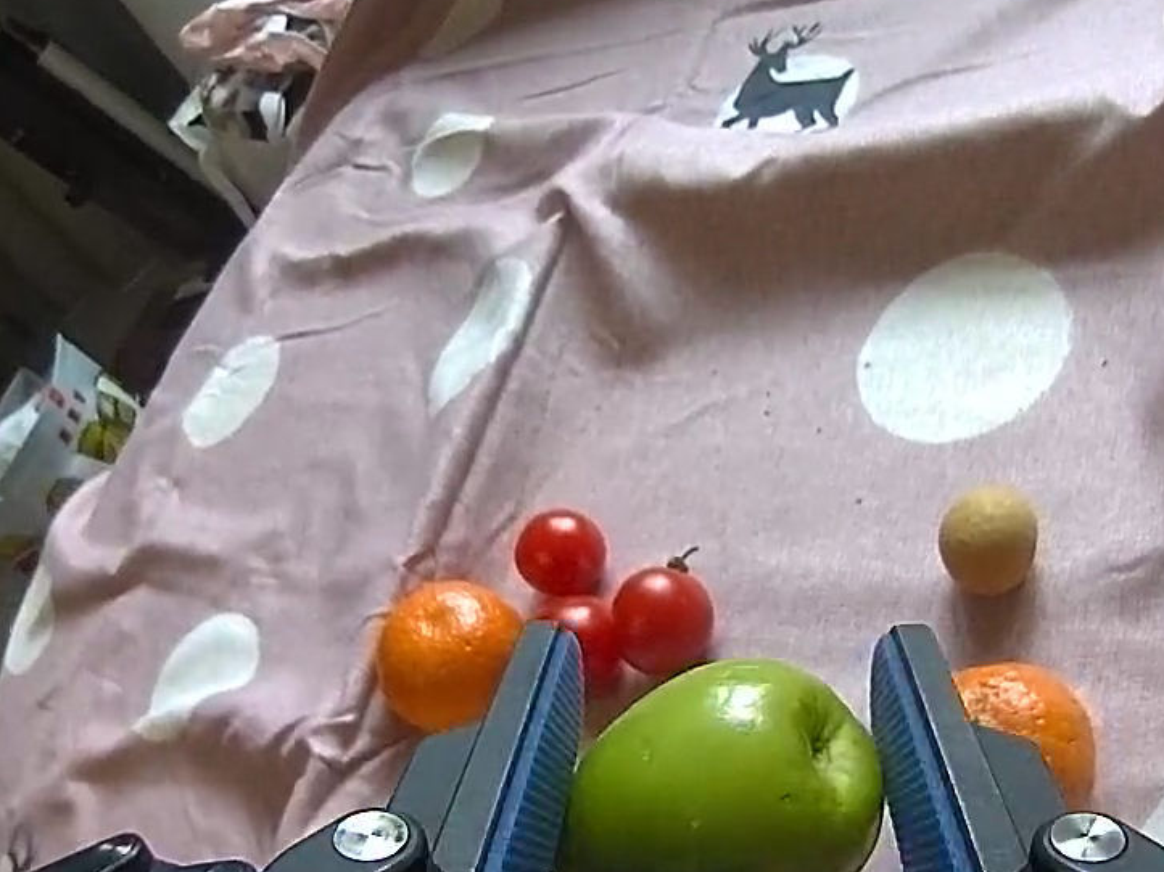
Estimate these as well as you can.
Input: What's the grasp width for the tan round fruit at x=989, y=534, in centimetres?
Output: 2.5 centimetres.
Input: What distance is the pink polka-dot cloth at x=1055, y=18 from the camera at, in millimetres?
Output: 377 millimetres.
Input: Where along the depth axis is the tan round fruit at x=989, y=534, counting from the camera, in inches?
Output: 9.2 inches.
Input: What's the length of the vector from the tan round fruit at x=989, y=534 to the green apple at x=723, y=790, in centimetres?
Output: 14.7 centimetres.
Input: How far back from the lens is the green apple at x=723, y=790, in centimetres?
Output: 10.3 centimetres.
